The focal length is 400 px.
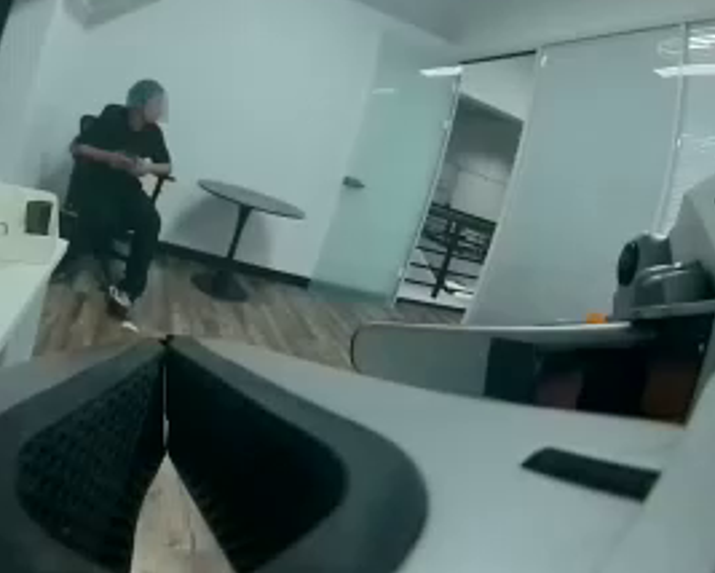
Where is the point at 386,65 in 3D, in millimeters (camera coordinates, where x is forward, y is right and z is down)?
(3362, 377, -1852)

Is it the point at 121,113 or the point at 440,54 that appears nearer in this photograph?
the point at 121,113

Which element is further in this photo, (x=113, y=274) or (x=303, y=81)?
(x=303, y=81)

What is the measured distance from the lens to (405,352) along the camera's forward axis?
0.667 feet

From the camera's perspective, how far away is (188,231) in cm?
305.3

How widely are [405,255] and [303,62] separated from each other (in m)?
2.017

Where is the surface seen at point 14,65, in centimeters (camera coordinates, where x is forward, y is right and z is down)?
(131.5, -166.9, -104.3)

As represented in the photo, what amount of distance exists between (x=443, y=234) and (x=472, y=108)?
131.1 cm

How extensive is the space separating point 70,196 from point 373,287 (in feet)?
9.283

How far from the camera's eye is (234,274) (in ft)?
10.717

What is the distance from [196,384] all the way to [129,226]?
231.7 cm

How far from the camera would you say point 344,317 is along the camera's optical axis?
3.446 metres

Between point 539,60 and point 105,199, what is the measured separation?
3.174 metres

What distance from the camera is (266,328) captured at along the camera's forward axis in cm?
268.2

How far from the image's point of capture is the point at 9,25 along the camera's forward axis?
120.8cm

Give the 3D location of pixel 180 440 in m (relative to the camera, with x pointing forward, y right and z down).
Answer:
(0.111, -0.045, 0.046)

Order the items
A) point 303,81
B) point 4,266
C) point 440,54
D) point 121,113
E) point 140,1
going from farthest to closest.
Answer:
point 440,54, point 303,81, point 140,1, point 121,113, point 4,266

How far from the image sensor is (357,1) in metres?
3.023

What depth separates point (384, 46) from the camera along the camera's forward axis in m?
3.291

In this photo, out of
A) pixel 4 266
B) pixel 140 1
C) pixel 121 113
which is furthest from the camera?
pixel 140 1

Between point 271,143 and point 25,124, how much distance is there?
6.381 ft

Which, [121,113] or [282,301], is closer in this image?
[121,113]

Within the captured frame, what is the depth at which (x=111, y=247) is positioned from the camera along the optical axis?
2.246 metres
